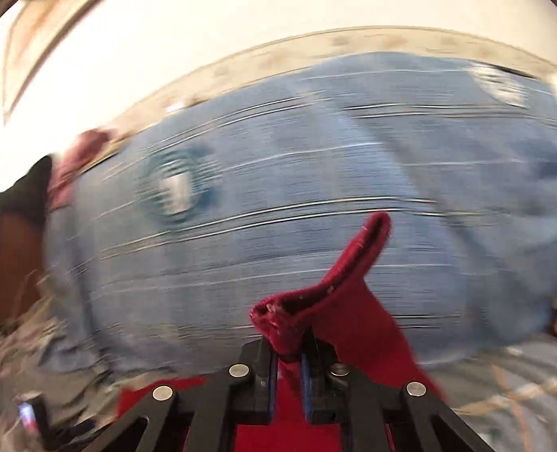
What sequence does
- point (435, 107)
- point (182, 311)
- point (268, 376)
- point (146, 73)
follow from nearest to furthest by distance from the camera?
1. point (268, 376)
2. point (435, 107)
3. point (182, 311)
4. point (146, 73)

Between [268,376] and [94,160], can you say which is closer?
[268,376]

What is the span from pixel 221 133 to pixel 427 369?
45.8cm

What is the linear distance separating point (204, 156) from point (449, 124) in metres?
0.36

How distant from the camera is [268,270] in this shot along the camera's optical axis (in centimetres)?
33.1

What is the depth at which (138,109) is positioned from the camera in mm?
631

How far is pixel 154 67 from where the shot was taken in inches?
25.04

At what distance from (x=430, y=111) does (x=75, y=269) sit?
75.3 cm

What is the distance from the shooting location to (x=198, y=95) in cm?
56.7

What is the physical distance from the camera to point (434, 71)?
26.6cm

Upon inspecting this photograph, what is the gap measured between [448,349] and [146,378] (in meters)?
0.54

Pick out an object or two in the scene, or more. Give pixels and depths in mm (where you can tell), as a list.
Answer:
- pale wall [240, 14]
- red garment [345, 295]
- plaid pillow [321, 174]: 309 mm

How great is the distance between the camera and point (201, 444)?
1.47 inches

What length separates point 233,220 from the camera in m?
0.34

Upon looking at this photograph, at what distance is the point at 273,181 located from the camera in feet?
1.07

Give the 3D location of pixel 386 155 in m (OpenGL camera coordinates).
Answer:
(0.135, 0.093, -0.284)

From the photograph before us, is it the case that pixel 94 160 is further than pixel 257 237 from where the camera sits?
Yes

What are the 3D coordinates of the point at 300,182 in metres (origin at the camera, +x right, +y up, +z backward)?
(0.028, 0.056, -0.317)
